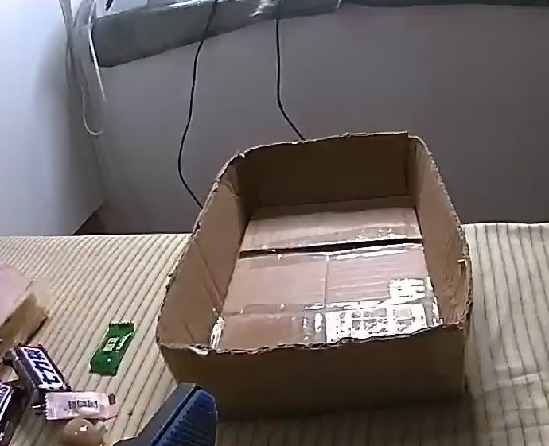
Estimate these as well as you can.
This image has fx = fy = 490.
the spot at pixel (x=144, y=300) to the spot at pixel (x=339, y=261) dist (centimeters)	16.2
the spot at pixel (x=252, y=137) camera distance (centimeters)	73.5
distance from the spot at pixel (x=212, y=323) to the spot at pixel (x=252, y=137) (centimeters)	44.6
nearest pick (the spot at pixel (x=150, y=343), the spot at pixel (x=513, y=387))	spot at pixel (x=513, y=387)
